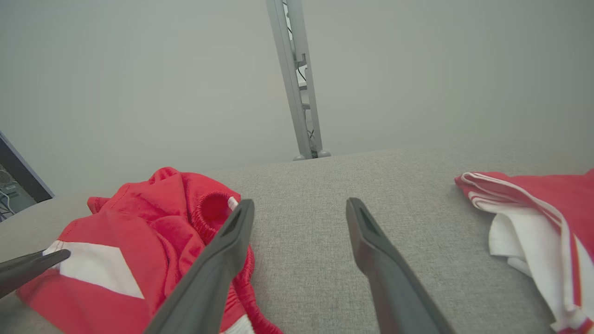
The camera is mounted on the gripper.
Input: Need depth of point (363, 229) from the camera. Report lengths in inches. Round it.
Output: 3 in
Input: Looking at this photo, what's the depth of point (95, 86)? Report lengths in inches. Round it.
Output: 25 in
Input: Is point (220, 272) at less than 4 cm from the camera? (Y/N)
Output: N
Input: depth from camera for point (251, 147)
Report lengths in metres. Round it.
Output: 0.69 m
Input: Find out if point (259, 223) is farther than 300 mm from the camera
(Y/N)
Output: N
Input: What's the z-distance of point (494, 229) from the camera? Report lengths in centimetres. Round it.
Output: 18 cm
